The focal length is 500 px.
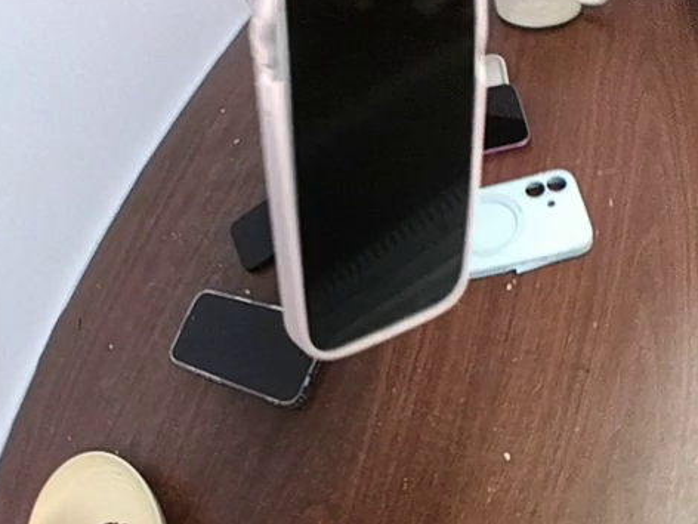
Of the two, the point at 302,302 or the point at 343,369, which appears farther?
the point at 343,369

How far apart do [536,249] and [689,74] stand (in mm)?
260

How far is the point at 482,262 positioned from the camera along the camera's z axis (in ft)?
1.168

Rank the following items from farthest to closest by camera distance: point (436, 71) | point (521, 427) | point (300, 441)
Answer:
point (300, 441) → point (521, 427) → point (436, 71)

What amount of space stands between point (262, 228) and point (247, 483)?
0.237 m

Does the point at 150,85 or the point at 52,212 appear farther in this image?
the point at 150,85

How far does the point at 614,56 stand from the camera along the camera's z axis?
0.426m

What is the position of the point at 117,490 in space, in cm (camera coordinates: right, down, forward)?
(-20.5, 19.9, 37.4)

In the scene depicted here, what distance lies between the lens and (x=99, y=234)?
2.014 ft

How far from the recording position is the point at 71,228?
592 millimetres

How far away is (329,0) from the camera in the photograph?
118 millimetres

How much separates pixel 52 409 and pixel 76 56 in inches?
17.81

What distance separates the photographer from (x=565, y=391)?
294 millimetres

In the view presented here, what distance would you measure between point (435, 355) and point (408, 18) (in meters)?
0.255

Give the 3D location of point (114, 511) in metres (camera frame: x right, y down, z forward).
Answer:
(-0.208, 0.218, 0.369)

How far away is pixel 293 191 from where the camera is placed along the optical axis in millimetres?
133

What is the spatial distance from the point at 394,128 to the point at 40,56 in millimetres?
599

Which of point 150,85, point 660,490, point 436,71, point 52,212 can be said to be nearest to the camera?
point 436,71

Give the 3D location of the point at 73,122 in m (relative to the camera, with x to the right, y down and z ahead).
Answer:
(-0.362, -0.192, 0.576)

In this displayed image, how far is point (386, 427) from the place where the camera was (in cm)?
32.9

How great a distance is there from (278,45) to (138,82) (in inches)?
25.44

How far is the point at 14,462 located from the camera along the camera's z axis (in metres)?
0.464

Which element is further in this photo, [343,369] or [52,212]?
[52,212]
